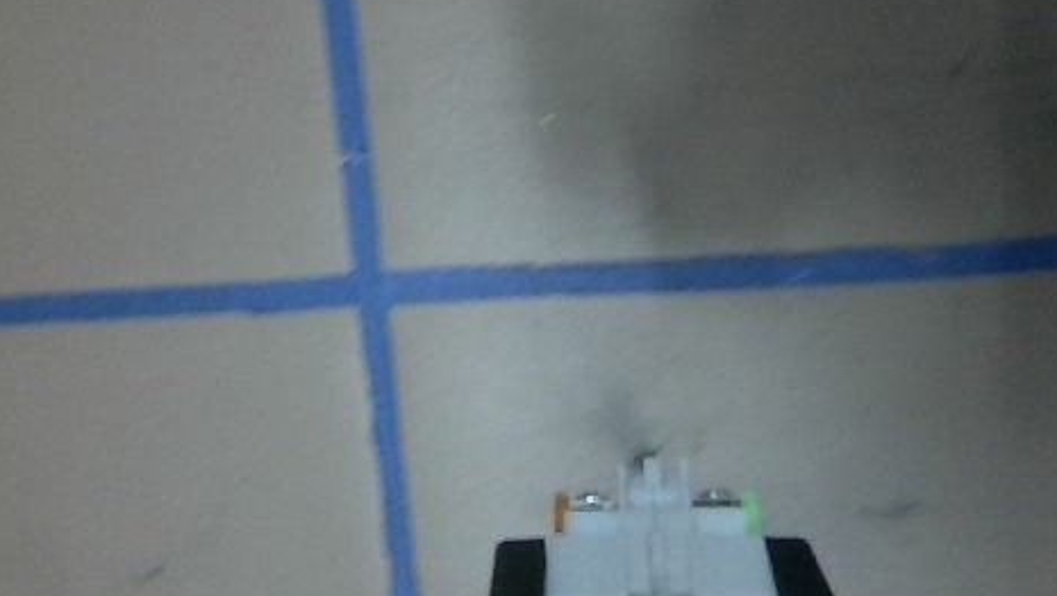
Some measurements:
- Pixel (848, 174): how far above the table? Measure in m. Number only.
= 0.000
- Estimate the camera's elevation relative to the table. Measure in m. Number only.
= 0.300
